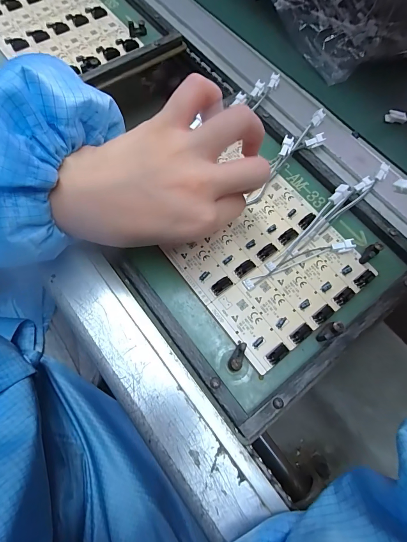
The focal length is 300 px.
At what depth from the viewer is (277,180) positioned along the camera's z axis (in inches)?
10.68

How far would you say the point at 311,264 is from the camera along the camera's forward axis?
24.5cm

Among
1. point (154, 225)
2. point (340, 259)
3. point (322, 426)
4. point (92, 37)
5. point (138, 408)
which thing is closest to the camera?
point (154, 225)

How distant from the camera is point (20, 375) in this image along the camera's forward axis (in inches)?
10.76

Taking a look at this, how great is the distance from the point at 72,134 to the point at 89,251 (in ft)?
0.313

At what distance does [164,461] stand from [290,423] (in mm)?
165

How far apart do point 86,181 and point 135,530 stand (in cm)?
39.2

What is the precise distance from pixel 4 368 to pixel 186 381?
0.177 metres

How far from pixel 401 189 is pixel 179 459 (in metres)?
0.244

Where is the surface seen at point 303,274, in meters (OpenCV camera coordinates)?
(0.082, 0.003, 0.242)

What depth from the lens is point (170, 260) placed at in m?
0.242

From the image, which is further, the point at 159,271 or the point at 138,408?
the point at 159,271

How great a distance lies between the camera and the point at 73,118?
0.516ft

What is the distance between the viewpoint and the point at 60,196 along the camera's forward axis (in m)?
0.169

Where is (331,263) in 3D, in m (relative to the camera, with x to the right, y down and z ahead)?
(0.106, -0.006, 0.247)

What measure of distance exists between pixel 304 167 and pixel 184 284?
0.158 m

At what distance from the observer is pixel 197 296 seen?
234mm

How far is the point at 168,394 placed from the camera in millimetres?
200

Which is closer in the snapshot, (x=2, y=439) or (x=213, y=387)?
(x=213, y=387)

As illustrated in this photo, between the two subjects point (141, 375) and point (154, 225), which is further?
point (141, 375)

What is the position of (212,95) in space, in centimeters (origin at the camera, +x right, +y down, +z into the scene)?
(0.5, -10.3, 17.3)

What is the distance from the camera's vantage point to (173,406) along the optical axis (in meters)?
0.197

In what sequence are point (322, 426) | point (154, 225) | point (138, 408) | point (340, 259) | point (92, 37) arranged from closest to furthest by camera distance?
1. point (154, 225)
2. point (138, 408)
3. point (340, 259)
4. point (322, 426)
5. point (92, 37)
